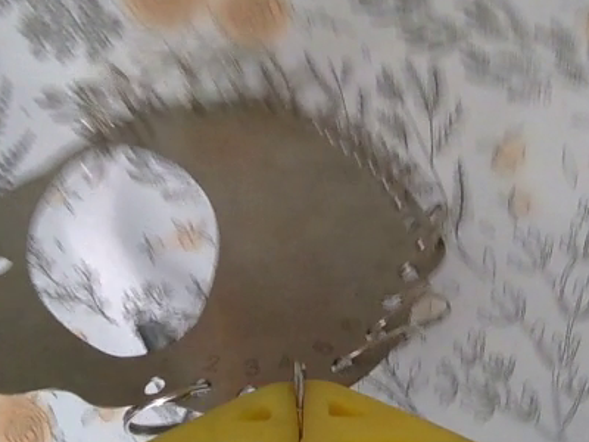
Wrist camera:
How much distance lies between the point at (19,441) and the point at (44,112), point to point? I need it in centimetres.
About 14.0 centimetres.
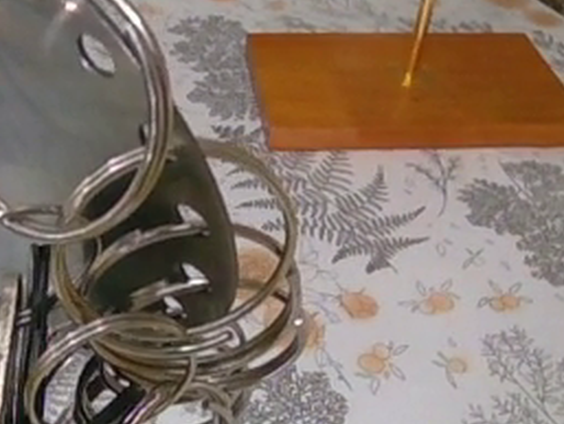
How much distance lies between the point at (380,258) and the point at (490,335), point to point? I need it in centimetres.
About 7.3 centimetres.
